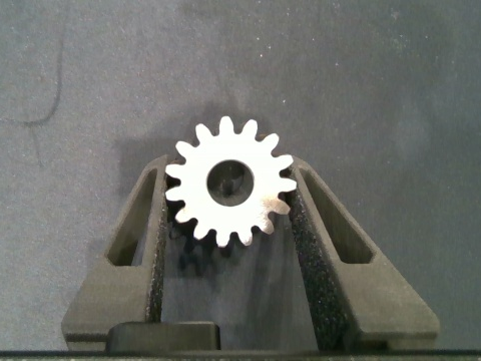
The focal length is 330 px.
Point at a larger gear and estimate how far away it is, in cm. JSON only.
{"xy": [228, 155], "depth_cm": 10.3}
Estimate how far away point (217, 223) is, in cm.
10.3
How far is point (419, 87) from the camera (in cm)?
12.4
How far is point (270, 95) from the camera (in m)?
0.124
